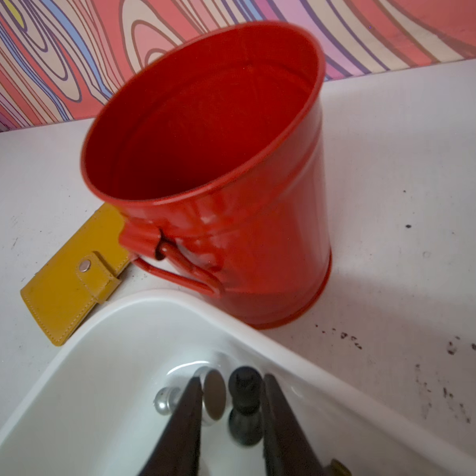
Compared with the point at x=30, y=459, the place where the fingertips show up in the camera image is higher.
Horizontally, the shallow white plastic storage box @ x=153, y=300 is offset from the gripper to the left.
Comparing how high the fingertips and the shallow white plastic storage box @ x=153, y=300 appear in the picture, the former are lower.
